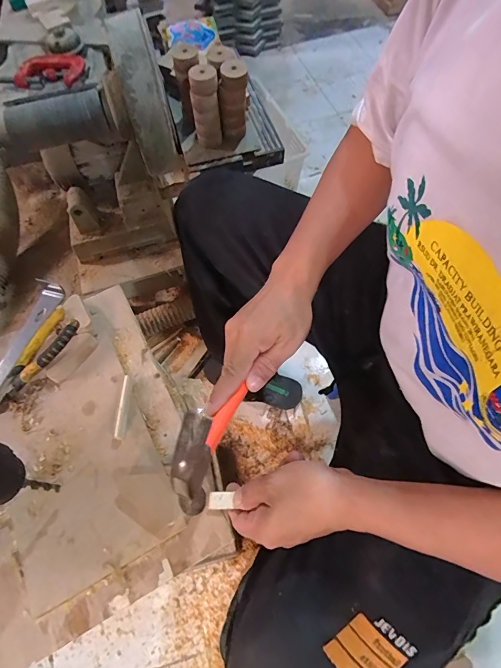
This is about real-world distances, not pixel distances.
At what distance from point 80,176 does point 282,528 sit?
81.9 cm

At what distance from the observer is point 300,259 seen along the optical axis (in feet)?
1.27

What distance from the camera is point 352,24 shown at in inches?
69.00

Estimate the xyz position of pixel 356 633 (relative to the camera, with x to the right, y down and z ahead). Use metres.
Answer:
(0.088, 0.247, 0.304)

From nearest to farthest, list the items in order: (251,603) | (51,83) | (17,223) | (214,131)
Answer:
(251,603) < (214,131) < (51,83) < (17,223)

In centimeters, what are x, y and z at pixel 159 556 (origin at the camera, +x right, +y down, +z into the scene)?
(-9.3, 22.6, 37.1)

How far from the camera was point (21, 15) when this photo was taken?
0.73m

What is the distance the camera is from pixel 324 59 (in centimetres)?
161.3

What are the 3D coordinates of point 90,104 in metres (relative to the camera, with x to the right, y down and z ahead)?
(-0.275, -0.394, 0.613)

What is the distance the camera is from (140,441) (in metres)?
0.42

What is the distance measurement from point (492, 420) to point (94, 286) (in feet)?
2.57

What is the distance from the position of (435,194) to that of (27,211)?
145.6 cm

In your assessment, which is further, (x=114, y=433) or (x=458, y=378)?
(x=114, y=433)

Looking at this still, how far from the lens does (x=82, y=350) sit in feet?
1.50

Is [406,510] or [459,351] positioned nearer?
[459,351]

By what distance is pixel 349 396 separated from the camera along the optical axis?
455mm

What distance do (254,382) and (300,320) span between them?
78 millimetres

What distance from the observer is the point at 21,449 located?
418mm

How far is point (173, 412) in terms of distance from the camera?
1.443ft

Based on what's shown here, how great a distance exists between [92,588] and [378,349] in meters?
0.39

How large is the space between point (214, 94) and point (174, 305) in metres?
0.56

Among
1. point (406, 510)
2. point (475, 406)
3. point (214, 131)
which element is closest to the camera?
point (475, 406)

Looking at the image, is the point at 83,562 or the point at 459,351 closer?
the point at 459,351
